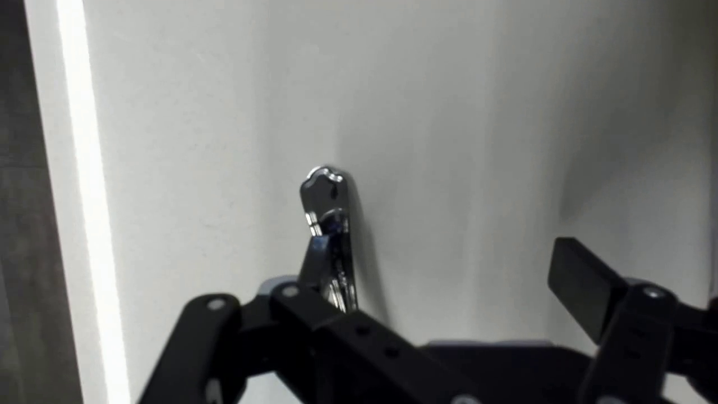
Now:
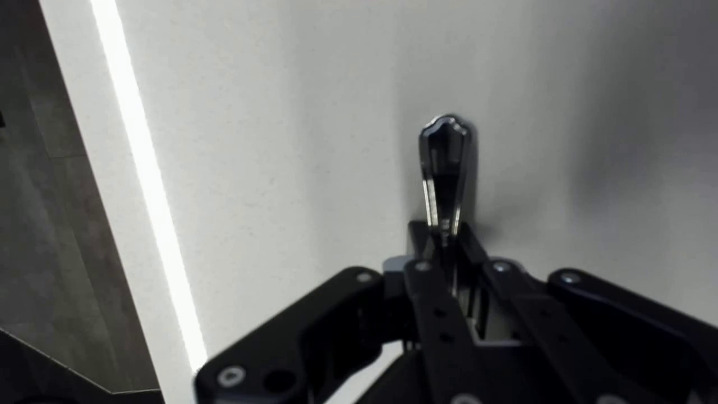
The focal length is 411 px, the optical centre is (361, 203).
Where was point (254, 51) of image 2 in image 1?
[229, 85]
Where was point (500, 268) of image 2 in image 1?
on the gripper
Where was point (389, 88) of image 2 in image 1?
[348, 133]
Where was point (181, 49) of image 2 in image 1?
[159, 75]
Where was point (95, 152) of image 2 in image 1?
[56, 161]
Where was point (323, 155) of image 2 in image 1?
[281, 186]
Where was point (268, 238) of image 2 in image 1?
[219, 261]
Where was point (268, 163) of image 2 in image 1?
[228, 188]
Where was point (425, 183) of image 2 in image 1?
moved
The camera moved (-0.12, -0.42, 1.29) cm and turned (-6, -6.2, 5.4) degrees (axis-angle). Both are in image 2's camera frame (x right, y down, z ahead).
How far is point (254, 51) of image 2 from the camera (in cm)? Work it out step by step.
Match in image 1: (229, 85)
Lens distortion: small
With the camera's turn undone = (229, 85) rotated by (6, 6.2, -5.4) degrees = (260, 52)
Disparity in x = 260 - 254 = 6 px, too small to triangulate
Estimated depth: about 14.9 cm
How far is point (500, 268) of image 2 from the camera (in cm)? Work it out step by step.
Match in image 1: it moves with the camera, so can't triangulate
Estimated depth: about 12.6 cm
